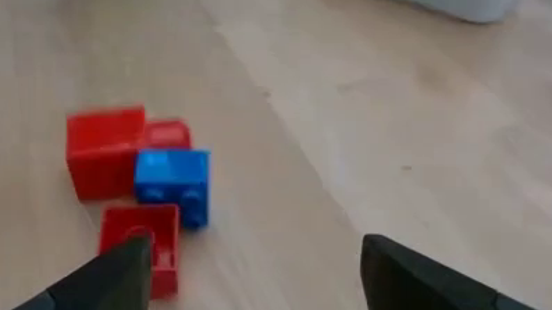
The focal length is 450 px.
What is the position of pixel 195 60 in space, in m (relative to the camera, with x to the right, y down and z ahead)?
(-0.058, -0.067, 0.314)

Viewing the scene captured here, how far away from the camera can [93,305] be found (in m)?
0.06

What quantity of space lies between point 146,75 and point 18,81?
0.09 m

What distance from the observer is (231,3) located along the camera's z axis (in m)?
0.38

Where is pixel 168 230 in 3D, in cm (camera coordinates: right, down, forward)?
(-4.7, 3.3, 19.0)

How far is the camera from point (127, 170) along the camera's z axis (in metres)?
0.21

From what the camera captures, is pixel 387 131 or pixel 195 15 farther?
pixel 195 15

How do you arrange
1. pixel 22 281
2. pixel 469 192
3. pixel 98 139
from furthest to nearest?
pixel 469 192, pixel 98 139, pixel 22 281

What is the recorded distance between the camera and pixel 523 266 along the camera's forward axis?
8.51 inches

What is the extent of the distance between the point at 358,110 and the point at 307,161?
0.06 metres

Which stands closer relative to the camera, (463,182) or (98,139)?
(98,139)

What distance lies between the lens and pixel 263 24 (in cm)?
35.5

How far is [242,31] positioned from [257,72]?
0.06m

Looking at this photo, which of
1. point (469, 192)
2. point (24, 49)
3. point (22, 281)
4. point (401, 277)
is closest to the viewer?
point (401, 277)

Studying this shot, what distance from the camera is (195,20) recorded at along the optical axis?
0.35 meters

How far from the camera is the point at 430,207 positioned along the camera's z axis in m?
0.24

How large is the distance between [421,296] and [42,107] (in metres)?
0.26

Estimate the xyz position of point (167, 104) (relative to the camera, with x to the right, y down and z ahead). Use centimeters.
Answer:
(-6.9, -3.2, 27.7)

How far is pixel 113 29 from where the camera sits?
13.26 inches

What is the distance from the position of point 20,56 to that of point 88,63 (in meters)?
0.05

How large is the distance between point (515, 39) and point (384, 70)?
11.4 cm

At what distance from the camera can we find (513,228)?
0.759 ft

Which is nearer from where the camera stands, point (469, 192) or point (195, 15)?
point (469, 192)
